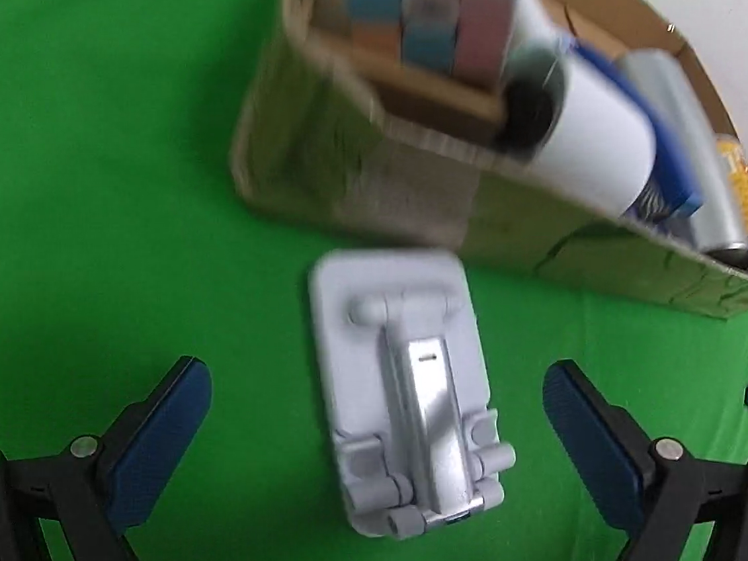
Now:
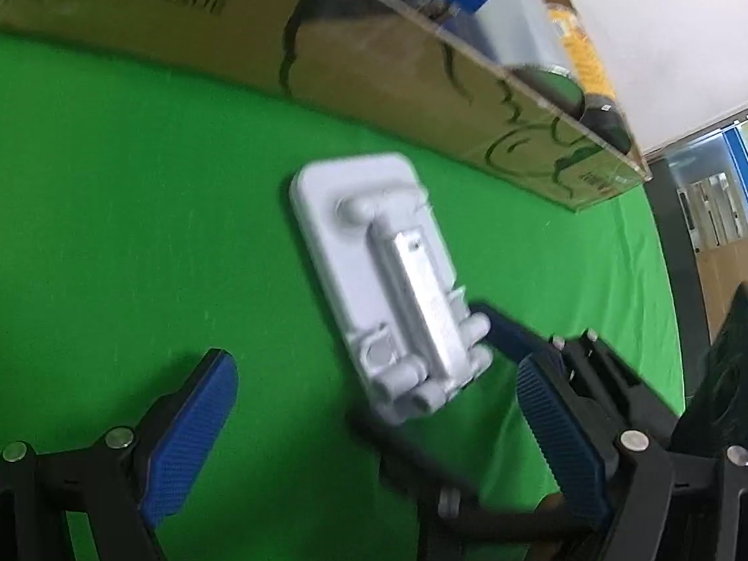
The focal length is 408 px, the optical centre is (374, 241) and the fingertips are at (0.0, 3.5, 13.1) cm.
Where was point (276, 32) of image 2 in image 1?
[546, 244]
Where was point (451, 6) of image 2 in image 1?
[674, 212]
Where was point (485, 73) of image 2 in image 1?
[691, 261]
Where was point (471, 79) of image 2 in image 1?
[679, 265]
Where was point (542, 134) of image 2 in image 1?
[717, 285]
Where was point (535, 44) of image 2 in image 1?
[725, 221]
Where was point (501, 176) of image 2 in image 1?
[676, 308]
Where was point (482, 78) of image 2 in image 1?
[687, 264]
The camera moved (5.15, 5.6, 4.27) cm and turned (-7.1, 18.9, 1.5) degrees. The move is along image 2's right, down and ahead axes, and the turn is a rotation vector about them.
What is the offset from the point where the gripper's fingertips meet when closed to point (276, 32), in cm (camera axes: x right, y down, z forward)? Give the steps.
In image 1: (546, 244)
Lens distortion: too large to triangulate
Depth by eye: about 13.1 cm
Right of the camera: about -3.6 cm
Down from the camera: about -7.6 cm
Offset = (right, down, depth) - fingertips = (-3.6, -7.6, 13.1) - (0.0, 3.5, 13.1) = (-3.6, -11.1, 0.0) cm
Between the fingers? no
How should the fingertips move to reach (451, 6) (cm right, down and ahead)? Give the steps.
In image 1: (674, 212)
Lens distortion: too large to triangulate
Depth by eye: about 14.6 cm
Right of the camera: about 3.2 cm
Down from the camera: about -9.7 cm
Offset = (right, down, depth) - fingertips = (3.2, -9.7, 14.6) - (0.0, 3.5, 13.1) = (3.2, -13.2, 1.5) cm
Between the fingers? no
